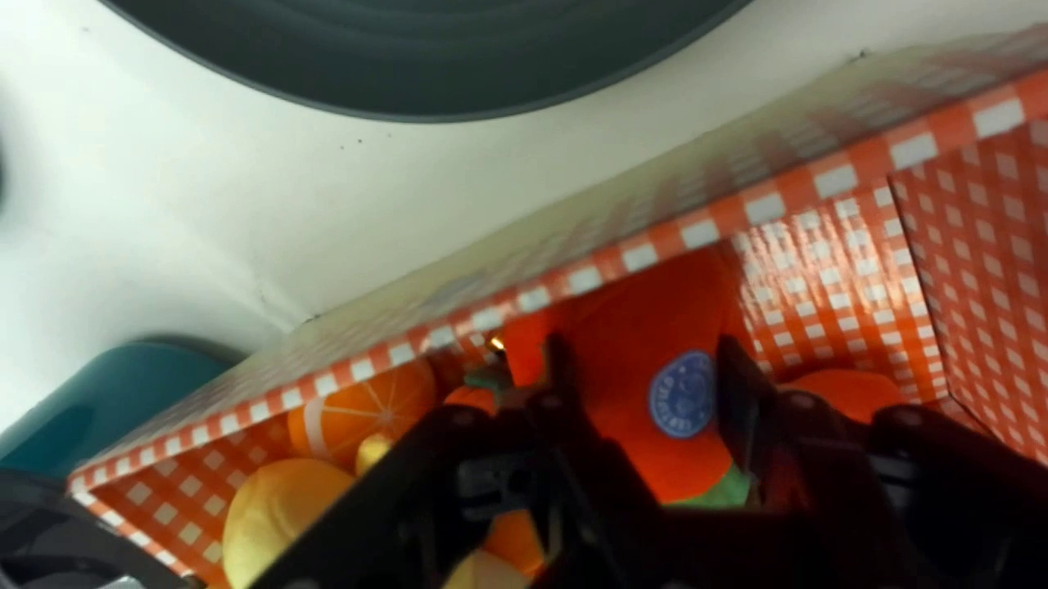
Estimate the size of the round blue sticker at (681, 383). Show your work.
True size ≈ 2.2 cm
Endpoints: (681, 354), (681, 439)
Apparent size = 439 - 354 = 85 px
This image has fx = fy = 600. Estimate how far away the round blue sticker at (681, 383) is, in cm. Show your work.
Distance from the camera = focal length × true size / apparent size = 600 × 2.2 / 85 = 15.5 cm
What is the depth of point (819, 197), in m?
0.09
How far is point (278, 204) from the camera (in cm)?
22.3
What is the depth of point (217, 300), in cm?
25.6
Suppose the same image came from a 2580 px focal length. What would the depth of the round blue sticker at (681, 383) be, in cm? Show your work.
Distance from the camera = focal length × true size / apparent size = 2580 × 2.2 / 85 = 66.8 cm
